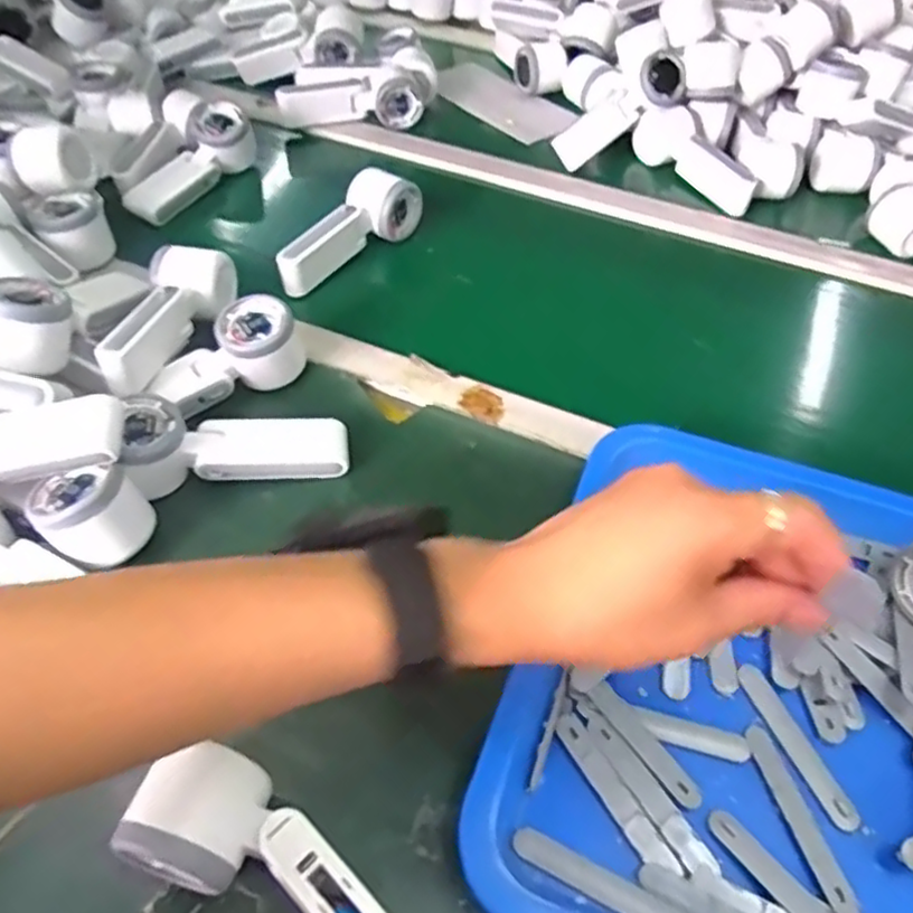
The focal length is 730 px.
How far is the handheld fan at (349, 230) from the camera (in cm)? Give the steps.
Edges: (290, 297), (408, 181)
True size ≈ 15.6 cm
Size in the image = sqrt((408 - 290)^2 + (297 - 181)^2) = 165 px
Depth = focal length * true size / size in the image = 730 * 15.6 / 165 = 69.0 cm
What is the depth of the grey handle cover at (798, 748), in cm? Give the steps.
Edges: (742, 667), (855, 830)
True size ≈ 10.9 cm
Size in the image = sqrt((855 - 742)^2 + (830 - 667)^2) = 198 px
Depth = focal length * true size / size in the image = 730 * 10.9 / 198 = 40.2 cm
